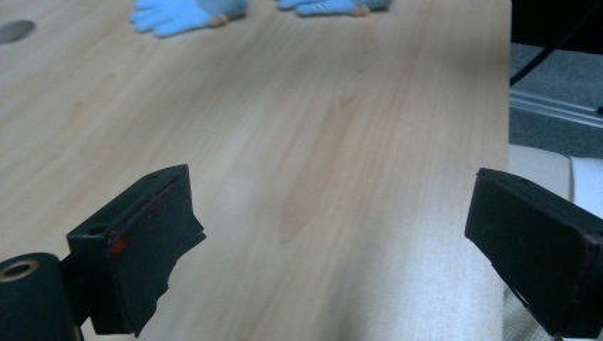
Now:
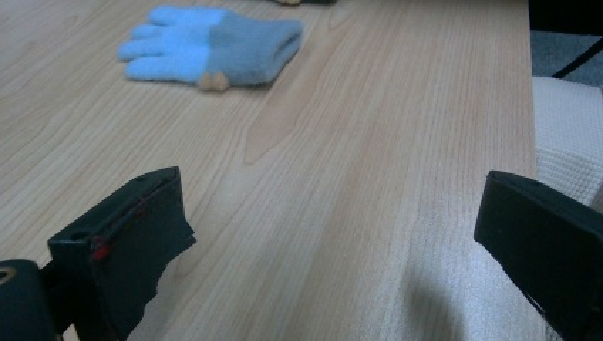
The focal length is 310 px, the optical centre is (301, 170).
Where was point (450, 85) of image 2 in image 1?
[443, 167]
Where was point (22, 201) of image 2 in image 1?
hidden
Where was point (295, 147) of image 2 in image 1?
[320, 224]
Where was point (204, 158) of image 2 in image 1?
[248, 233]
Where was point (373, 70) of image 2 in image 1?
[380, 148]
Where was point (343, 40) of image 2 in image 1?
[355, 114]
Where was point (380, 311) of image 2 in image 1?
out of view
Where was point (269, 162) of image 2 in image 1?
[301, 238]
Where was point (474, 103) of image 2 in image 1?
[461, 184]
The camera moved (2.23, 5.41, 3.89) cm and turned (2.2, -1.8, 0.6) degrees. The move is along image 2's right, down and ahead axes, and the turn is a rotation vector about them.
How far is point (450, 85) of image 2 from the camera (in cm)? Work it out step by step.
Same point in image 1: (443, 167)
Lens distortion: small
Without the rotation = (443, 167) rotated by (-2.2, 1.8, -0.6) degrees = (455, 177)
Shift in y = 177 - 85 = 92 px
Pixels from centre = 177 - 170 = 7 px
Depth = (focal length · move down - pixels from centre · move ahead) / shift = (310 · 5.41 - 7 · 3.89) / 92 = (1677.1 - 27.23) / 92 = 1649.87 / 92 = 17.9 cm
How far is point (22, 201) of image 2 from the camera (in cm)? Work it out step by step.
Same point in image 1: hidden, so can't triangulate
Estimated depth ≈ 14.9 cm
